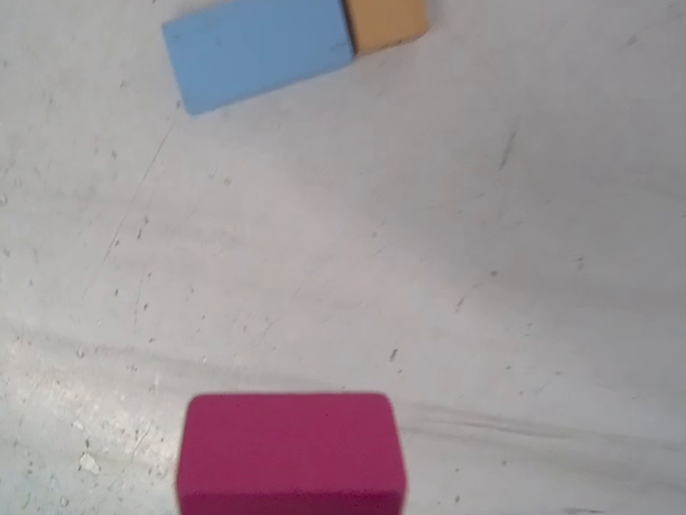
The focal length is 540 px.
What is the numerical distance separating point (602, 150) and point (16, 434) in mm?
250

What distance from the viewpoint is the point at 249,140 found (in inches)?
7.73

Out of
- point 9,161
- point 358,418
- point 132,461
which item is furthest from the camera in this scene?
point 132,461

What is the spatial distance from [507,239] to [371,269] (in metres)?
0.055

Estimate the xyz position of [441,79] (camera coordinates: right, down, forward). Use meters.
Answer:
(0.036, -0.062, 0.204)

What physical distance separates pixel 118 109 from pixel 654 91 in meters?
0.203

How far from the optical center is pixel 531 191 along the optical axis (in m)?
0.215

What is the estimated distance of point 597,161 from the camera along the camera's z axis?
8.56 inches

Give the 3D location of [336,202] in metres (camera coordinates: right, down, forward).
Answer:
(-0.003, -0.019, 0.204)

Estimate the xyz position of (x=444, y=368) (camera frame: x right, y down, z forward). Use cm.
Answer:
(4.0, 4.2, 22.0)

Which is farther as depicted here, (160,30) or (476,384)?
(476,384)

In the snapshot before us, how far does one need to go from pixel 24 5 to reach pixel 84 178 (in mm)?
59

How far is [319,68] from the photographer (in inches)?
7.18

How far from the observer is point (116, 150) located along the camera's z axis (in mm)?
189

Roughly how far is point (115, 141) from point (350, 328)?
0.111 metres

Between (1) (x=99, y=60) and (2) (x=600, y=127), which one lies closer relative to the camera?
(1) (x=99, y=60)

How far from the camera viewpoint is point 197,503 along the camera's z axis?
0.215 feet

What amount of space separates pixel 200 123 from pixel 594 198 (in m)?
0.155

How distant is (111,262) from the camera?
19.5 cm

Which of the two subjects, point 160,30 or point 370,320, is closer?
point 160,30

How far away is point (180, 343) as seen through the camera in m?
0.203

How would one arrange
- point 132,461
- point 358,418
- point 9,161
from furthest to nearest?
point 132,461 → point 9,161 → point 358,418

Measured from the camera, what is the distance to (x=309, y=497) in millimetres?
66
